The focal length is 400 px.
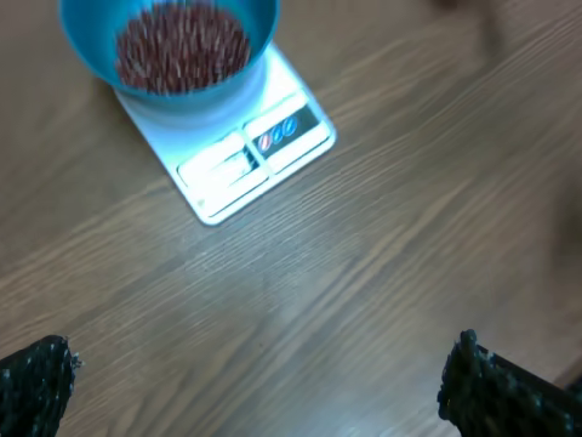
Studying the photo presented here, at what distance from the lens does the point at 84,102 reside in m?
0.375

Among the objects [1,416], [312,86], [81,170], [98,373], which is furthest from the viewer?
[312,86]

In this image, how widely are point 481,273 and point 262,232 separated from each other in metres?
0.216

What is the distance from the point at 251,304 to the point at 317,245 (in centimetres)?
8.2

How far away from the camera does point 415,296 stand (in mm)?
379

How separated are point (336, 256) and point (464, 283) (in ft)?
0.416

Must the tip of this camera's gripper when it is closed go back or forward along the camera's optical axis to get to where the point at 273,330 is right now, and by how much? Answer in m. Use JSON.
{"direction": "forward", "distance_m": 0.262}

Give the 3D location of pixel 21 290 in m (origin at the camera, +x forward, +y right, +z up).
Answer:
(0.335, -0.242, -0.065)

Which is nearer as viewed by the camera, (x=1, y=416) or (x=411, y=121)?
(x=1, y=416)

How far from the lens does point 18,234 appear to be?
343 mm

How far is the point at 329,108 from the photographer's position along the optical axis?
40.6 cm

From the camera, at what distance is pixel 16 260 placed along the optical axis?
0.339 m

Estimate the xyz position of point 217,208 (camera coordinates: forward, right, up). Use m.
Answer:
(0.355, -0.067, 0.009)

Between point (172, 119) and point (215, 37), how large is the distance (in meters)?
0.082

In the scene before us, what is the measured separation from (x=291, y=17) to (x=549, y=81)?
28.9cm

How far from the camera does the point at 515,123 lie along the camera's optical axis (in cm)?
42.9

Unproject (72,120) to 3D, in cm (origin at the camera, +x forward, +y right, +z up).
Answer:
(37.0, -21.4, 9.6)

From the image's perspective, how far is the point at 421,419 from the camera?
35.8 centimetres

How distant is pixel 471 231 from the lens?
399 millimetres

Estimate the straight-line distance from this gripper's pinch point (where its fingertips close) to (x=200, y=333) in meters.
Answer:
0.272

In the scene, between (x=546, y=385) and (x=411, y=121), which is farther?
(x=411, y=121)

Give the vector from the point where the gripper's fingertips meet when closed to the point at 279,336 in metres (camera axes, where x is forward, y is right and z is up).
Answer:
(0.261, -0.004, -0.073)

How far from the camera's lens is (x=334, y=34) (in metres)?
0.423

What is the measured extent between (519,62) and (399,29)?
0.448 feet

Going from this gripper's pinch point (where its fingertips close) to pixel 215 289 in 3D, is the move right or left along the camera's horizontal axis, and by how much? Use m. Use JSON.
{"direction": "left", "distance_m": 0.062}

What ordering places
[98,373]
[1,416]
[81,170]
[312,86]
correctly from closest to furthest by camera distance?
[1,416] < [98,373] < [81,170] < [312,86]

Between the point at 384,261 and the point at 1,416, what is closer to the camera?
the point at 1,416
